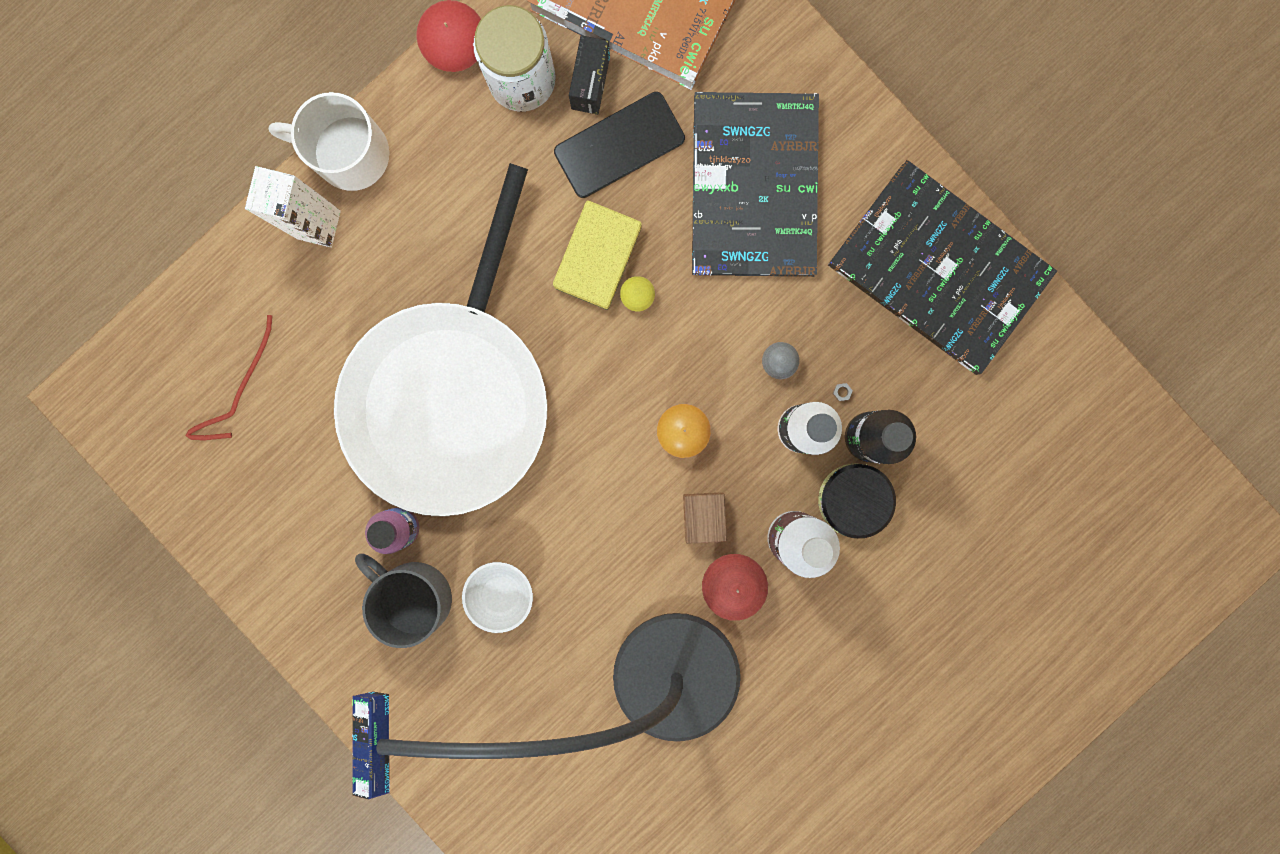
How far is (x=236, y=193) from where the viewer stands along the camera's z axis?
215.9 centimetres

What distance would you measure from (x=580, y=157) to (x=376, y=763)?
0.720 meters

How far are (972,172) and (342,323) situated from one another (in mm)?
1148

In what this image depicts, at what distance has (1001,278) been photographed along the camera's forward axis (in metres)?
1.490

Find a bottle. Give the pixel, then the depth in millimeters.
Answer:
(391, 530), 1405 millimeters

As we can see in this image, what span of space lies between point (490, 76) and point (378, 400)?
0.391 meters

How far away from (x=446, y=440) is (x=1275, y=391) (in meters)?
1.437

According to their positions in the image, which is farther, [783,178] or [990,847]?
[990,847]

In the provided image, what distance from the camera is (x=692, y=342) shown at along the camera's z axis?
4.967 ft

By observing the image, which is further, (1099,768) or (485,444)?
(1099,768)

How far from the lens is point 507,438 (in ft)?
4.950

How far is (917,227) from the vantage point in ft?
4.888

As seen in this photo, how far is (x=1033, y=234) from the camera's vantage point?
216.2 centimetres

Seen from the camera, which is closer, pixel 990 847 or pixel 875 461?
pixel 875 461

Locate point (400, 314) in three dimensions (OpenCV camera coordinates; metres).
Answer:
(-0.270, -0.127, 1.469)

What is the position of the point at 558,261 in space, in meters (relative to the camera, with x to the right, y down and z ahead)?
(-0.095, -0.192, 1.514)

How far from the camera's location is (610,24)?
1.482 metres

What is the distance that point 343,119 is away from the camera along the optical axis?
1.511 meters

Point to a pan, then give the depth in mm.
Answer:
[444,396], 1509 mm
